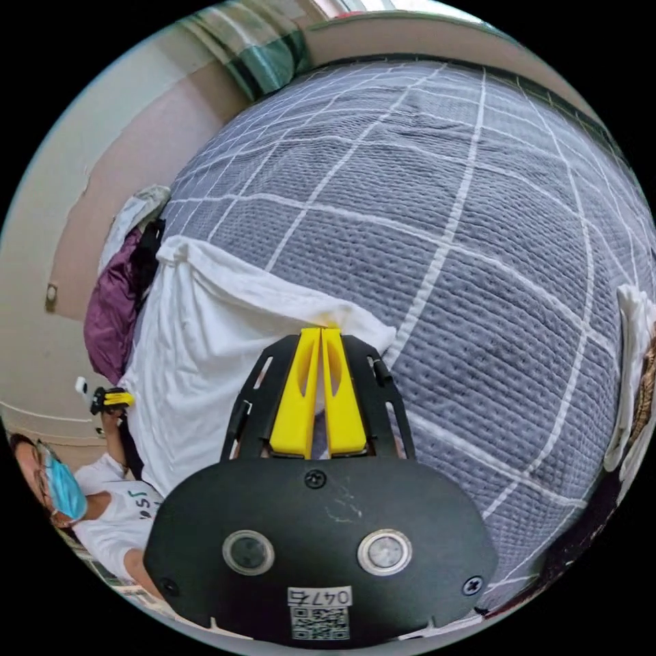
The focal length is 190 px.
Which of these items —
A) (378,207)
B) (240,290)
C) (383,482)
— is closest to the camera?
(383,482)

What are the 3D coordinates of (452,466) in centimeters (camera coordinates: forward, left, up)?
(12.9, -11.2, -12.2)

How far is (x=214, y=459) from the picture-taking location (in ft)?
0.759

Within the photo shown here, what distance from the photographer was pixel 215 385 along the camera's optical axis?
0.245 meters

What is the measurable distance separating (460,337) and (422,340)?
0.117ft

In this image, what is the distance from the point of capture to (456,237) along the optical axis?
160 mm

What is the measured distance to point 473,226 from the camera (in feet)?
0.503

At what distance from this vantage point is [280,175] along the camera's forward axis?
272mm

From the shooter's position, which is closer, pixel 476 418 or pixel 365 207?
pixel 476 418

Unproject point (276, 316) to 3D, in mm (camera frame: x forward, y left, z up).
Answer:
(213, 61, 20)

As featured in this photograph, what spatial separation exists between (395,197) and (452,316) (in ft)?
0.528

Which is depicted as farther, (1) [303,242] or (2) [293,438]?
(1) [303,242]

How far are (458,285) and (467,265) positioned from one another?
0.025 metres

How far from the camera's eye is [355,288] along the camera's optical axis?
195 millimetres

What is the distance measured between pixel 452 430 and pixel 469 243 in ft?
0.597

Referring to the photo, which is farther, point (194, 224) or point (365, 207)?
point (194, 224)

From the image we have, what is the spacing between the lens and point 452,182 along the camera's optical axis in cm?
16.8

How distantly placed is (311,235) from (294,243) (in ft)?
0.086

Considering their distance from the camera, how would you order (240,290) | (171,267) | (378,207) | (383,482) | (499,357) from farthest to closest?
(171,267) → (240,290) → (378,207) → (499,357) → (383,482)

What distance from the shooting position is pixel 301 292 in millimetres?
213

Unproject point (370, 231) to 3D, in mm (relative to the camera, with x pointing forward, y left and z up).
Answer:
(200, -46, 117)

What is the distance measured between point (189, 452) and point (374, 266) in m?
0.431

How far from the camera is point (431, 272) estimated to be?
0.546 ft
